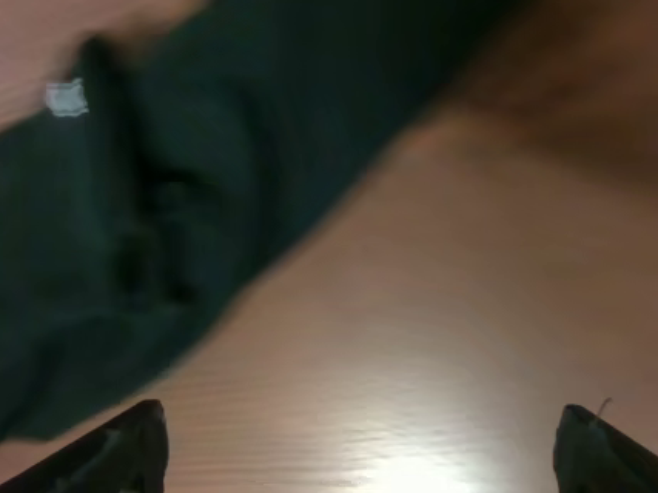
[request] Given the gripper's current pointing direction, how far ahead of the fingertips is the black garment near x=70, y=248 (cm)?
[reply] 18.3
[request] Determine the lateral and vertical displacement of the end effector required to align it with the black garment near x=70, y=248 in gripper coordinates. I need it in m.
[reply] left by 0.165; down by 0.039
